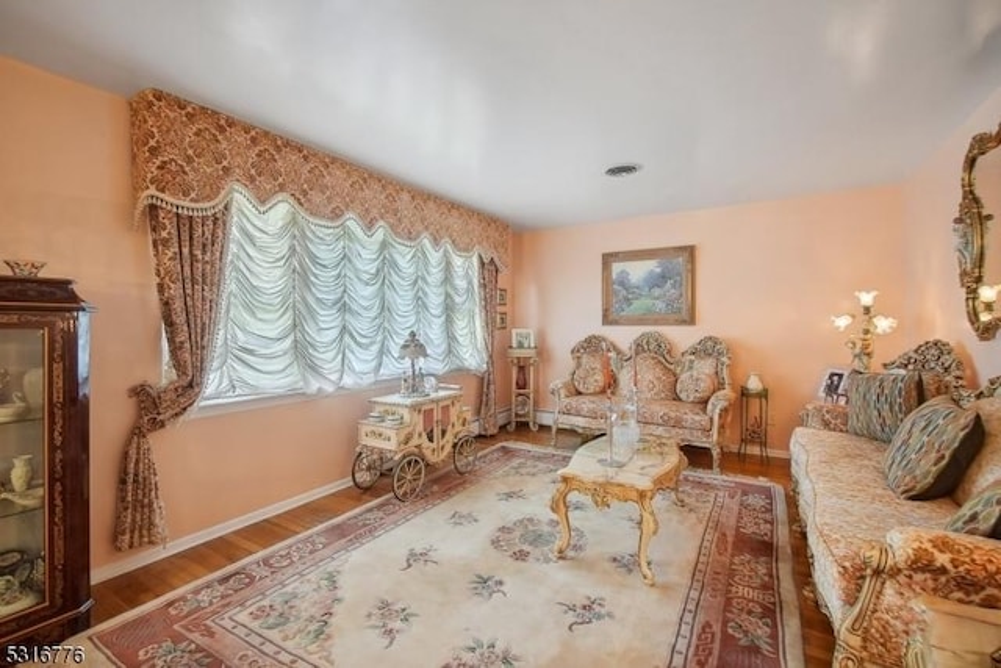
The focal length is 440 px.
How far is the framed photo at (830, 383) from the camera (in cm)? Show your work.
Endpoints: (832, 368), (832, 403)
Real size ≈ 31.0 cm
Apparent size = 403 − 368 = 35 px
Depth = focal length × real size / apparent size = 440 × 31.0 / 35 = 389.7 cm
